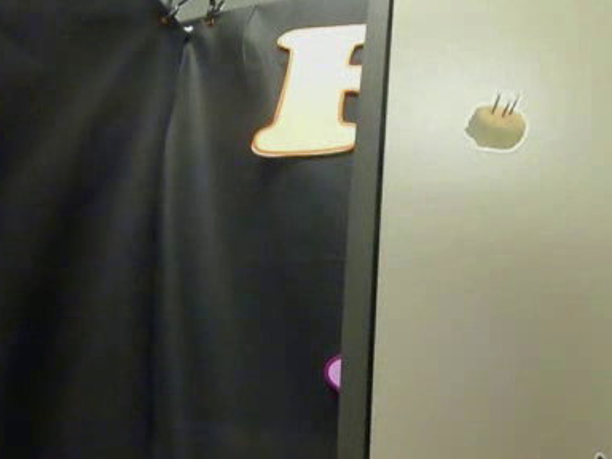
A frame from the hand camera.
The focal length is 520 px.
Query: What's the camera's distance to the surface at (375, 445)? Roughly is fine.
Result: 10in.
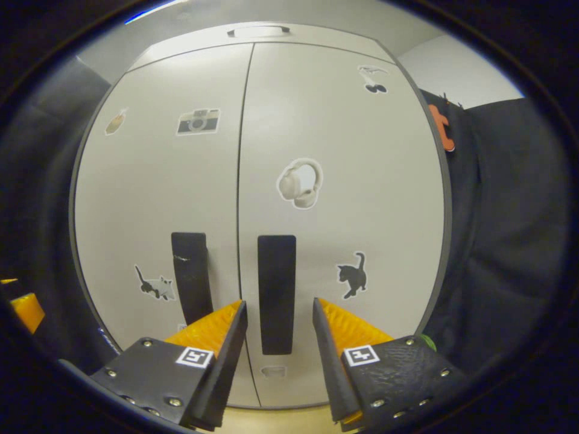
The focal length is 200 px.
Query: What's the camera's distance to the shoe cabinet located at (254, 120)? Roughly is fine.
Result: 6in.
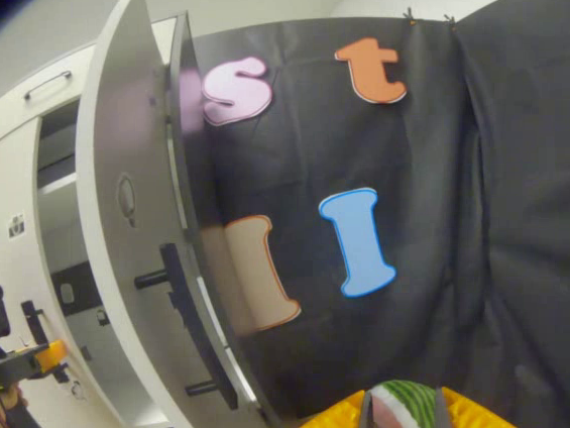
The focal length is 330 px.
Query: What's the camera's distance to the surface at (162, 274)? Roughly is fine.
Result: 8in.
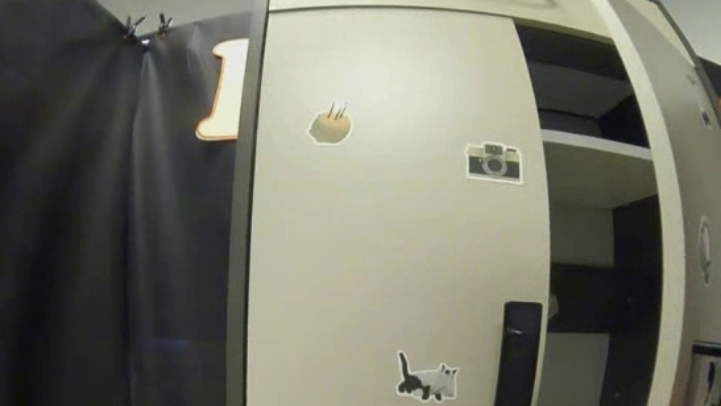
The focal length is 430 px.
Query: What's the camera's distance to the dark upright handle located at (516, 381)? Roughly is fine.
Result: 11in.
